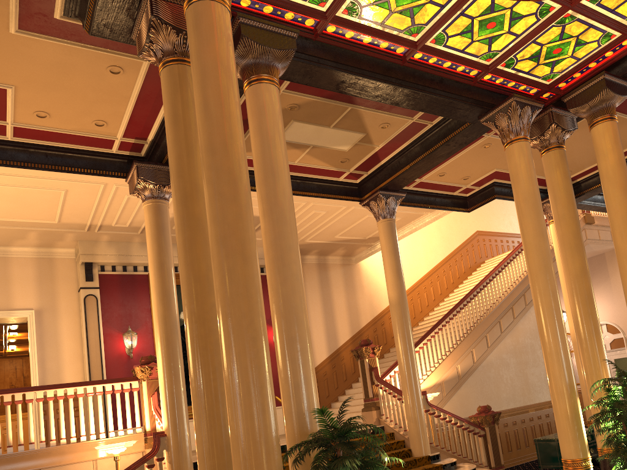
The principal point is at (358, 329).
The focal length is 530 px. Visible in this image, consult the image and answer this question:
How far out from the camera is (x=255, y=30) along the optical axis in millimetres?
5177

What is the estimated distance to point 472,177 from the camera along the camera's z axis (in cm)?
1085

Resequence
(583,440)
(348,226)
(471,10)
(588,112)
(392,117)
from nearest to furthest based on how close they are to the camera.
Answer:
(471,10) < (583,440) < (588,112) < (392,117) < (348,226)

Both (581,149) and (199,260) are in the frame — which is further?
(581,149)

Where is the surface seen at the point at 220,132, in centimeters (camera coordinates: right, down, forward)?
(-103, -148, 399)

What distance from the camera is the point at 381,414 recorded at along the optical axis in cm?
1062

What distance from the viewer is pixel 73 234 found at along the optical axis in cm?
1095

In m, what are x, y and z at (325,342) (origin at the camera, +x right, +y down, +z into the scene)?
(-0.83, 0.35, 14.87)

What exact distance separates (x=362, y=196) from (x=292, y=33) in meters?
5.05

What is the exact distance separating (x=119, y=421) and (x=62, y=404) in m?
0.83

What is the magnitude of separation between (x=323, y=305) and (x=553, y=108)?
28.2 feet

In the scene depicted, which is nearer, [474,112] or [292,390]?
[292,390]

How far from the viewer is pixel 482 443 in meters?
10.5

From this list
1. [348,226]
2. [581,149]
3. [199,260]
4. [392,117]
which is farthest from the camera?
[348,226]

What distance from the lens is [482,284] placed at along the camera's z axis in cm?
1318

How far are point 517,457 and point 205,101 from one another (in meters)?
11.2

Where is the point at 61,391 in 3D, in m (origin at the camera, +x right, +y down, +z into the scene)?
(-4.29, 0.91, 7.80)

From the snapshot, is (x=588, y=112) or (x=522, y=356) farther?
(x=522, y=356)

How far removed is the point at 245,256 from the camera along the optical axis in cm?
389

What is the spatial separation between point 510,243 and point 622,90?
13.0m

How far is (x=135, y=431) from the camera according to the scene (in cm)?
1156

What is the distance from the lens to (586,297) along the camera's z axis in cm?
764

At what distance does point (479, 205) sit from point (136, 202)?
23.3 feet
